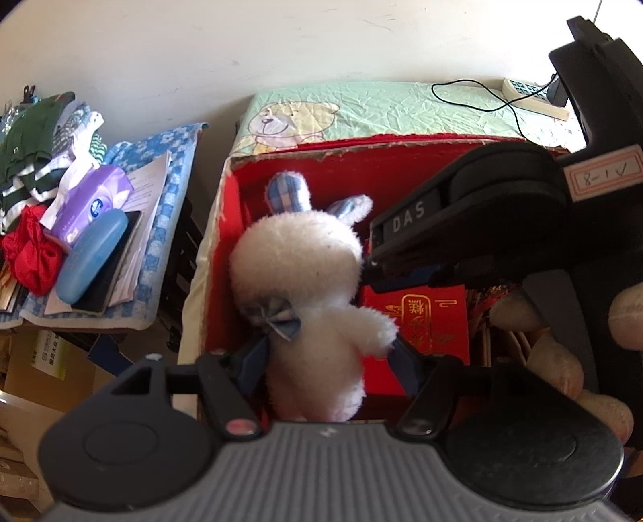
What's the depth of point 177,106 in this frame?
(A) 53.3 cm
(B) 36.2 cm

A

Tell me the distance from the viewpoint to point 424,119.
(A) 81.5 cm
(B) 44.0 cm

B

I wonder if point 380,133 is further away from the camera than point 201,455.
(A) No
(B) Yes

B

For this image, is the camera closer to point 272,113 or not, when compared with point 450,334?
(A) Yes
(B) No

B

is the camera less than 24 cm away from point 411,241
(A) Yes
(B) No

A

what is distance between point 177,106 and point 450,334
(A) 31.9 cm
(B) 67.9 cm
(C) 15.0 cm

B

